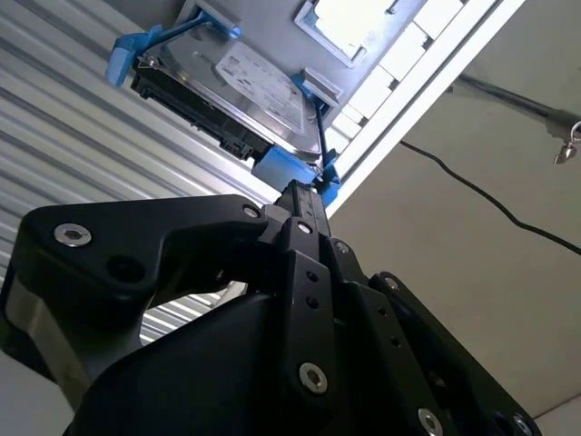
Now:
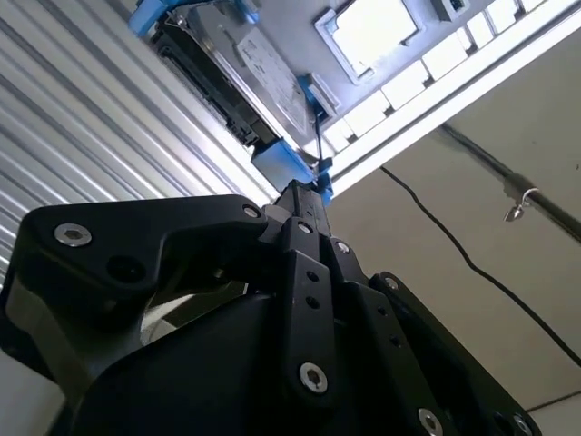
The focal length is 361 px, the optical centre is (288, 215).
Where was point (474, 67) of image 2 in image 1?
[473, 14]
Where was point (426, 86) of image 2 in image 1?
[426, 48]
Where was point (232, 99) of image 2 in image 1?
[218, 120]
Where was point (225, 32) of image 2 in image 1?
[202, 57]
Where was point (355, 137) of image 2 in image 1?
[366, 119]
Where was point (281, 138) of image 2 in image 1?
[274, 144]
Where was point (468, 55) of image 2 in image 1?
[464, 3]
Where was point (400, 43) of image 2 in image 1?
[386, 12]
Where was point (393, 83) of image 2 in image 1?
[390, 54]
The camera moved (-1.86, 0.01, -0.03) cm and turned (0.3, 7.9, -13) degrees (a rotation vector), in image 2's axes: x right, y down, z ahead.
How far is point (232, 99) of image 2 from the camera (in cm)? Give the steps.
Same point in image 1: (218, 120)
Lens distortion: small
Without the rotation = (218, 120) rotated by (-0.3, -7.9, 13) degrees = (189, 99)
Shift in x = 189 − 232 = -43 px
Pixels from centre = 189 − 288 = -99 px
Depth = (focal length × move right − pixels from centre × move ahead) ÷ shift = (361 × (-1.86) − (-99) × (-0.03)) ÷ (-43) = (-671.46 − 2.97) ÷ (-43) = -674.43 ÷ (-43) = 15.7 cm
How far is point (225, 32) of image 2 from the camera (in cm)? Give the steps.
Same point in image 1: (202, 57)
Lens distortion: small
Without the rotation = (202, 57) rotated by (-0.3, -7.9, 13) degrees = (188, 32)
Shift in x = 188 − 225 = -37 px
Pixels from centre = 188 − 288 = -100 px
Depth = (focal length × move right − pixels from centre × move ahead) ÷ shift = (361 × (-1.86) − (-100) × (-0.03)) ÷ (-37) = (-671.46 − 3) ÷ (-37) = -674.46 ÷ (-37) = 18.2 cm
